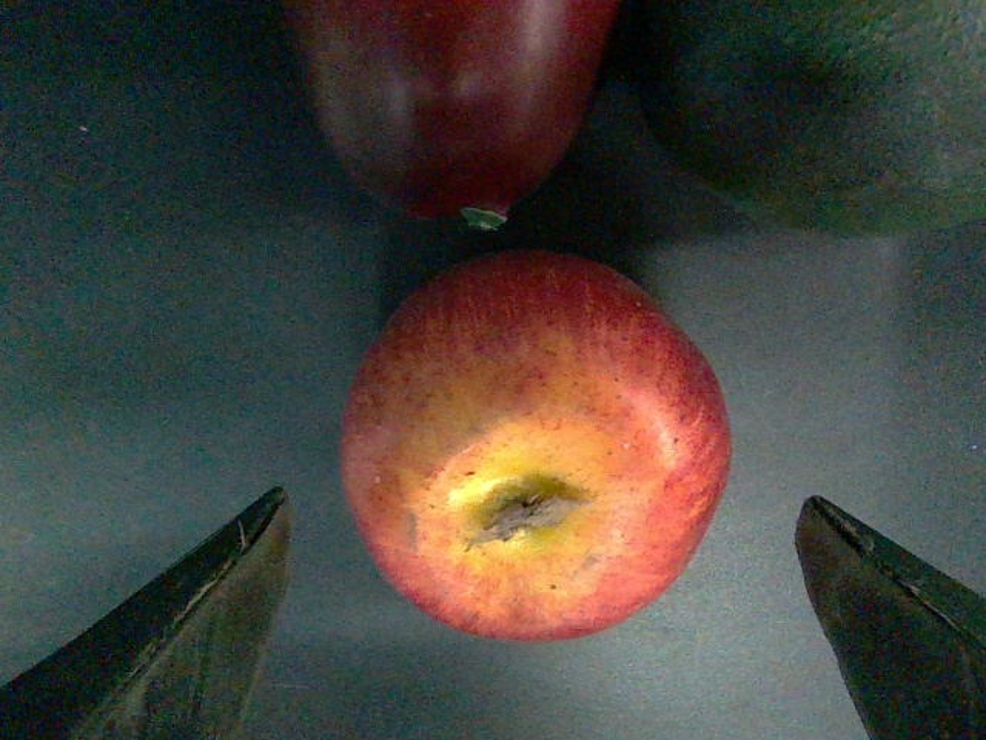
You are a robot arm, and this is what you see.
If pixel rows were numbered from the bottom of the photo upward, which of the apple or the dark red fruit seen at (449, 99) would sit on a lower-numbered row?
the apple
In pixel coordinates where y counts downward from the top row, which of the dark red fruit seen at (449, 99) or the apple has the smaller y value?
the dark red fruit
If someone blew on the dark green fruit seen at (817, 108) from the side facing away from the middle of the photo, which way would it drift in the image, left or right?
left
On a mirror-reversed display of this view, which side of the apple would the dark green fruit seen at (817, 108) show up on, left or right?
left
